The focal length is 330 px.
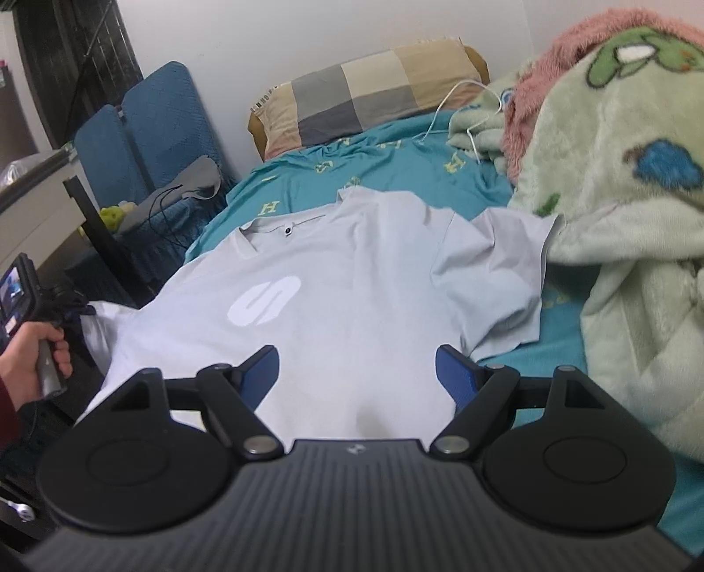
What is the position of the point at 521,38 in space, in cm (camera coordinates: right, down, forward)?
(62.8, -90.2, 89.3)

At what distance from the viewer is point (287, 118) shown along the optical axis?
89.6 centimetres

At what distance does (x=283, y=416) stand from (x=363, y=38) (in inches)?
47.12

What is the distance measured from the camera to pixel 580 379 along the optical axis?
0.240 feet

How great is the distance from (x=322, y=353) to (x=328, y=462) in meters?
0.227

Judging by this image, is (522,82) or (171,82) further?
(171,82)

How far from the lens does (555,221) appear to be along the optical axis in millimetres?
252

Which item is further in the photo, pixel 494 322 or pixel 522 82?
pixel 522 82

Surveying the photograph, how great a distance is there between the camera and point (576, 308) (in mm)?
262

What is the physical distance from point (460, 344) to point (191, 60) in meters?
1.391

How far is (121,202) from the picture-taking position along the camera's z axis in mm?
1162

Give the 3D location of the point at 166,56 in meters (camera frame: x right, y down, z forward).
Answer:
(-0.792, -0.900, 0.954)

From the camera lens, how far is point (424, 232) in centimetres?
36.7

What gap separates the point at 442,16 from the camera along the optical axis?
88.0 centimetres

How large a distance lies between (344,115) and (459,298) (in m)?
0.738

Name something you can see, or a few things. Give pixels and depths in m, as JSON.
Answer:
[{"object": "bed", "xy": [396, 163], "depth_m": 0.617}, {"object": "checked pillow", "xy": [365, 96], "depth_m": 0.829}, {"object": "fleecy green blanket", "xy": [624, 210], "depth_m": 0.171}]

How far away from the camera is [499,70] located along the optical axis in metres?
0.981
